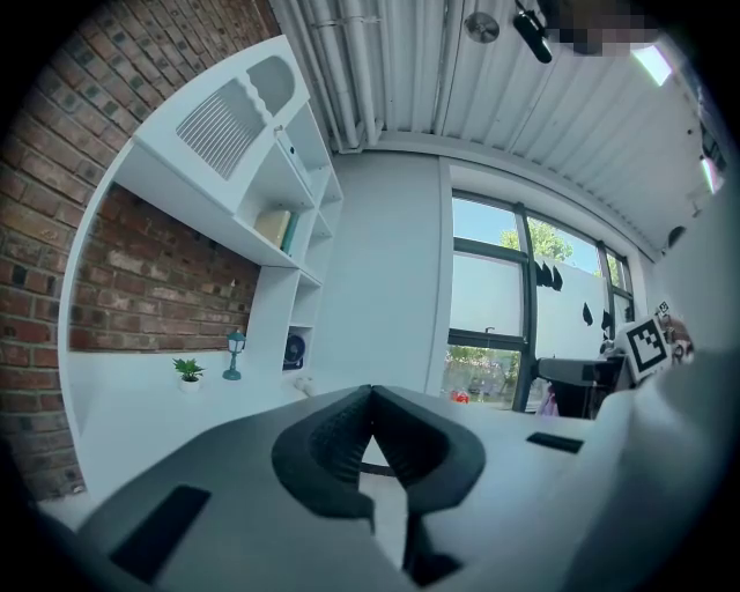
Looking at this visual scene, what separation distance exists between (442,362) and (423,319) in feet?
1.01

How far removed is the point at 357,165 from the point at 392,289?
1.24 m

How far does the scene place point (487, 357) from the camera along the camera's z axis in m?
1.34

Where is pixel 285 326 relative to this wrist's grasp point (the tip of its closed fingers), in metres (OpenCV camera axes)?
(-0.380, 0.077, 0.613)

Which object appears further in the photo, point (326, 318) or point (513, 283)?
point (513, 283)

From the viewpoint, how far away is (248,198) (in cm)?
63.2

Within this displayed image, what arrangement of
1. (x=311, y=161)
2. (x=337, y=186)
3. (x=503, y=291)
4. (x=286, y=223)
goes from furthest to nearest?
(x=503, y=291) > (x=337, y=186) > (x=311, y=161) > (x=286, y=223)

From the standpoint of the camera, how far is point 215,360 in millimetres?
562

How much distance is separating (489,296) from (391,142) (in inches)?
67.30

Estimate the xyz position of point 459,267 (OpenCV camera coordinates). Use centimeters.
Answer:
(81.4, -26.8, 146.4)

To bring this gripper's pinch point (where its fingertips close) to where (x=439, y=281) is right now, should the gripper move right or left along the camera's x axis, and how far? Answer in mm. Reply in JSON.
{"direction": "right", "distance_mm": 476}

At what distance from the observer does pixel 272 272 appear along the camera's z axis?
779 millimetres

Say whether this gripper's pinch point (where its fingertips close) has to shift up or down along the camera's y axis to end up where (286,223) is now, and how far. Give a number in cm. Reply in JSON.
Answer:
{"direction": "up", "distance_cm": 39.3}

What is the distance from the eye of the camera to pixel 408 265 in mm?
1176

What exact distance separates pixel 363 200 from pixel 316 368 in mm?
1295

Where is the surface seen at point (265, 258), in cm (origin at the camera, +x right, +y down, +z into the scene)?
(-44.9, -16.8, 68.3)

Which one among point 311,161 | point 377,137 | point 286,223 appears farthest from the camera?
point 377,137

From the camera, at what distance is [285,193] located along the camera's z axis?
70.1cm

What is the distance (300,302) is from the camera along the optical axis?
1.01m

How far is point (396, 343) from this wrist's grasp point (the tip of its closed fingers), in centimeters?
100.7

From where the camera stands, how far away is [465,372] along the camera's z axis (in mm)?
1340

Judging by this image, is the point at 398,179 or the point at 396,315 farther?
the point at 398,179

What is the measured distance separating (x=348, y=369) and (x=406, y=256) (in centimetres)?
84.9

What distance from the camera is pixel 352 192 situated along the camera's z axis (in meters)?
1.33

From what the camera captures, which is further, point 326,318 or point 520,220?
point 520,220

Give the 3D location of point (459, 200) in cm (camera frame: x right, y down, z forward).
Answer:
(96.7, -103.9, 161.5)

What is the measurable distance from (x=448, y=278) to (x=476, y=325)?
582 mm
